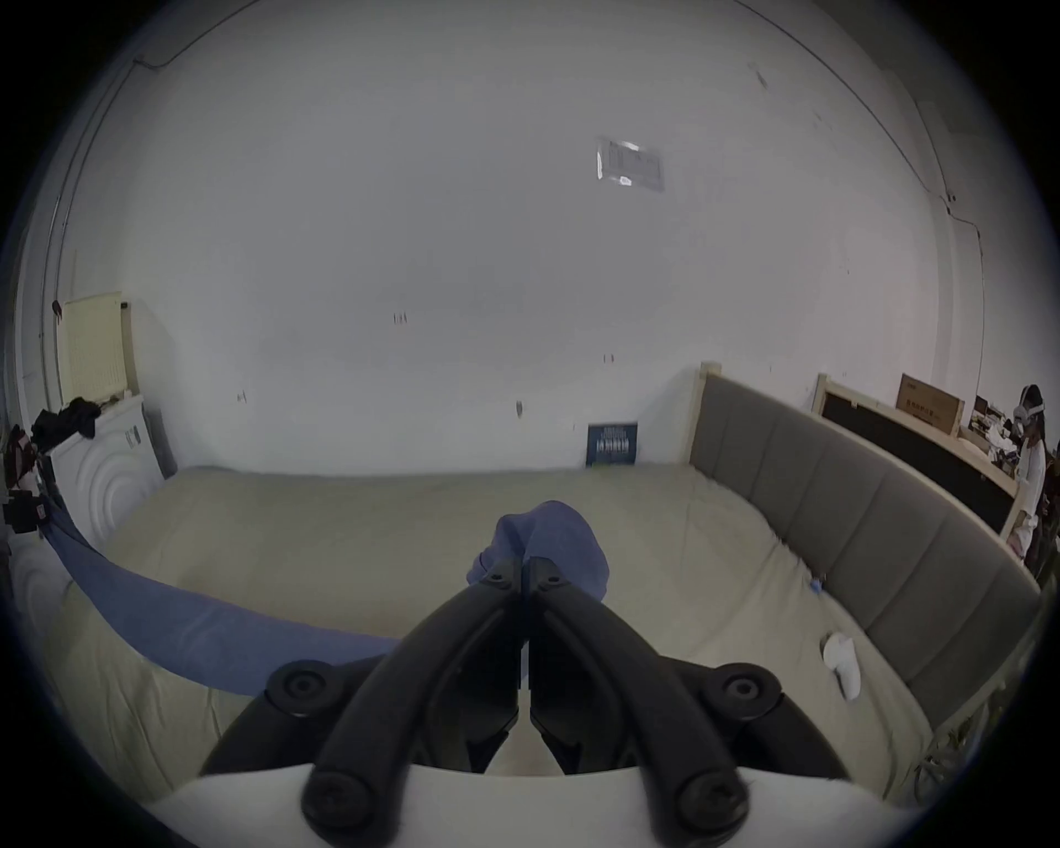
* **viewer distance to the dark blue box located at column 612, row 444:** 1.026 meters
